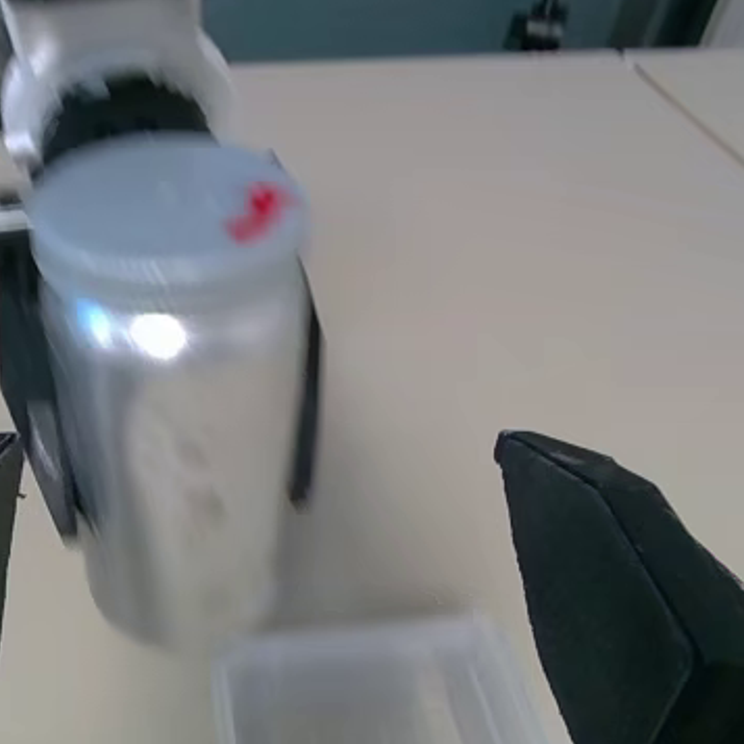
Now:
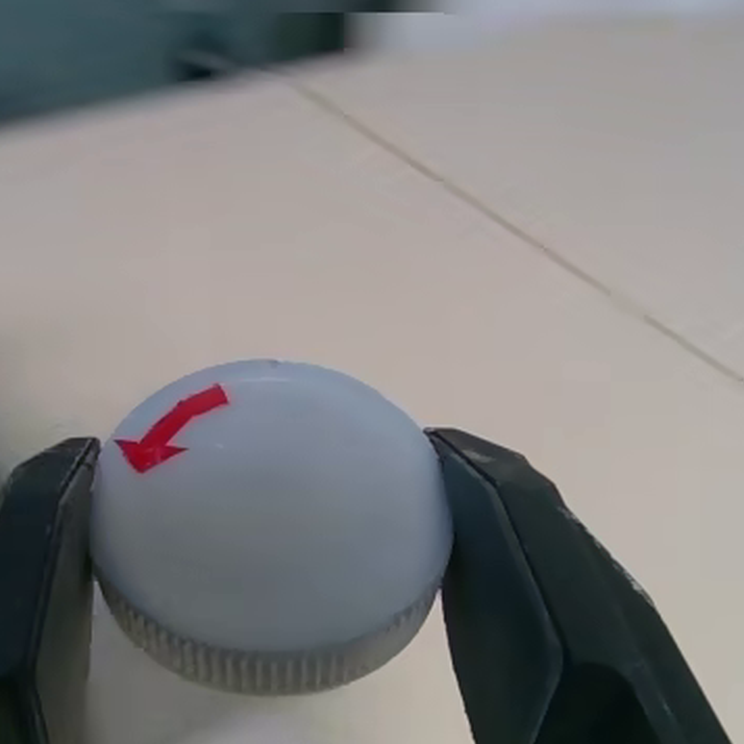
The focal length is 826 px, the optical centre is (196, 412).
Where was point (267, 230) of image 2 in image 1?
[562, 192]
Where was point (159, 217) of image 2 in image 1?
[451, 158]
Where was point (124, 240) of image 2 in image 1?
[410, 172]
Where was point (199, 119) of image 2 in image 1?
[515, 77]
